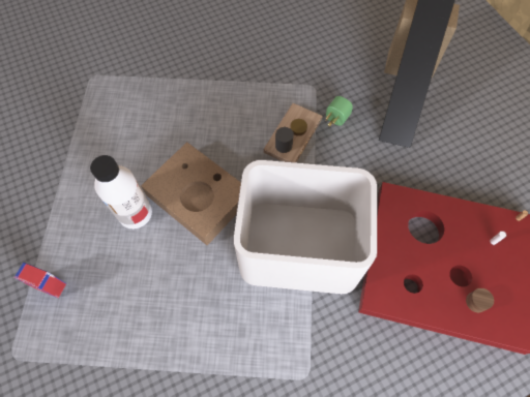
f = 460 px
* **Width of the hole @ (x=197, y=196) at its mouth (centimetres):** 5
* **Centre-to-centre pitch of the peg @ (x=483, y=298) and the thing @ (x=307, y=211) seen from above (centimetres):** 23
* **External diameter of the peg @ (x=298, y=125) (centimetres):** 3
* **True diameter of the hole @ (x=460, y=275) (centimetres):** 3
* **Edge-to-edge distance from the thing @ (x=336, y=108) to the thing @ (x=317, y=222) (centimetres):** 13
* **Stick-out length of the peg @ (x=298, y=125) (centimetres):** 1
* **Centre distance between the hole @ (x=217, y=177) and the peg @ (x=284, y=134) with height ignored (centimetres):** 12
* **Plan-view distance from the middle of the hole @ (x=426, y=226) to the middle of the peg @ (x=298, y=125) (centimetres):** 24
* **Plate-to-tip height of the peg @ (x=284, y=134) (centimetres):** 3
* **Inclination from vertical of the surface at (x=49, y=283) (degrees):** 0
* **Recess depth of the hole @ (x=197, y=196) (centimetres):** 1
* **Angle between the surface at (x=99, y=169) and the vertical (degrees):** 90
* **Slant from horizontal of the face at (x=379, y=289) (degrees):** 0
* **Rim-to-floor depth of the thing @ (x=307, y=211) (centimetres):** 11
